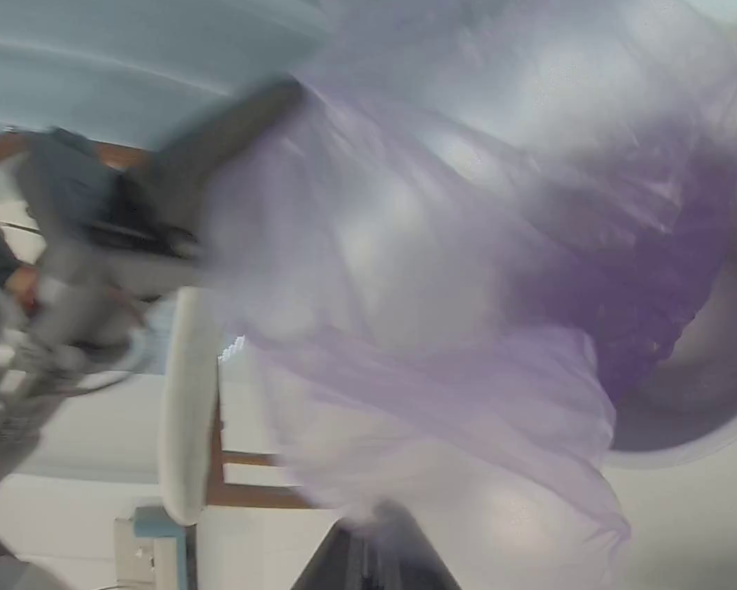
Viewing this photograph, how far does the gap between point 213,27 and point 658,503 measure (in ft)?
2.763

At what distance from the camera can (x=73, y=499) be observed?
258.2 cm

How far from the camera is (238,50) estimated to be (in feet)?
1.549

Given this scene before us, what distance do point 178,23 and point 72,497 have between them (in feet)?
13.551

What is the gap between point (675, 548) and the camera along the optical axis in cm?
25.1

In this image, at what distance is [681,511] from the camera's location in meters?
0.263

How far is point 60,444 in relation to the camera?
271.8cm

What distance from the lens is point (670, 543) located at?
0.258 m

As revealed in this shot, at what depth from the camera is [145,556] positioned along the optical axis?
2.699m

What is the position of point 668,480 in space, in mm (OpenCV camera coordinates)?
(331, 196, 288)

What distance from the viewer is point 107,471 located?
2876 millimetres

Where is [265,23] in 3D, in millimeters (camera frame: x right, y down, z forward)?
(-154, -409, 466)

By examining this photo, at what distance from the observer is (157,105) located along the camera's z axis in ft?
1.832

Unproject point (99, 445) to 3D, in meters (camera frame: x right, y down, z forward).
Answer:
(-2.736, 1.441, 2.926)

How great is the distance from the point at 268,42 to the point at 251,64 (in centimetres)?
4.2
